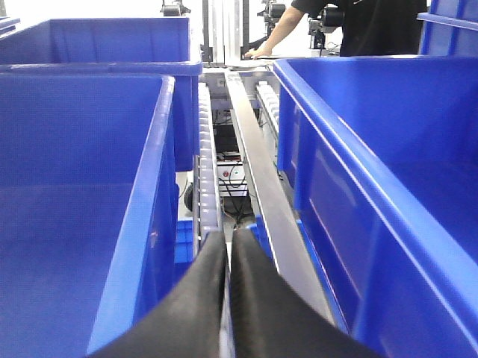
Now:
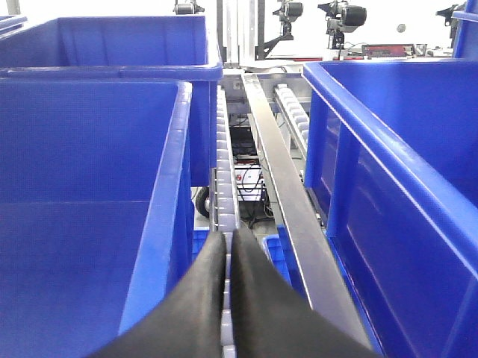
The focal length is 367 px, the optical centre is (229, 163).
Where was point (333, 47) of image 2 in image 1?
[315, 47]
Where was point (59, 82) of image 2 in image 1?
[56, 76]
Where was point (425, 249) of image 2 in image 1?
[358, 205]
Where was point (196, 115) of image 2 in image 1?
[179, 107]
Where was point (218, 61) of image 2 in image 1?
[199, 58]
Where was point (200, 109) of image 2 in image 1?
[183, 102]
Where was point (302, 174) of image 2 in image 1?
[276, 159]
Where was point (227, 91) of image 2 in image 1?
[211, 88]
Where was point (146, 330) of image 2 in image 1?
on the gripper
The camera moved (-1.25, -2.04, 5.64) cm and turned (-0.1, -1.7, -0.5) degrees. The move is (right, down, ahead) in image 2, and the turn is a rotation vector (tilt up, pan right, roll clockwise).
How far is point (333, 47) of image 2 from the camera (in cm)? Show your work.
In image 1: (315, 47)
Lens distortion: small
Without the rotation = (315, 47) rotated by (0.1, 1.7, 0.5) degrees = (328, 46)
Parallax in x = 328 - 333 = -5 px, too small to triangulate
Depth by eye ~ 177.0 cm
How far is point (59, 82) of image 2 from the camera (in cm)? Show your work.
In image 1: (56, 76)
Lens distortion: small
Without the rotation = (56, 76) rotated by (0.1, 1.7, 0.5) degrees = (70, 75)
Parallax in x = 70 - 59 = 11 px
Pixels from centre = 70 - 229 = -159 px
Depth = (focal length * move right - pixels from centre * move ahead) / parallax = (367 * (-1.25) - (-159) * 5.64) / 11 = (-458.75 - (-896.76)) / 11 = 438.01 / 11 = 39.8 cm
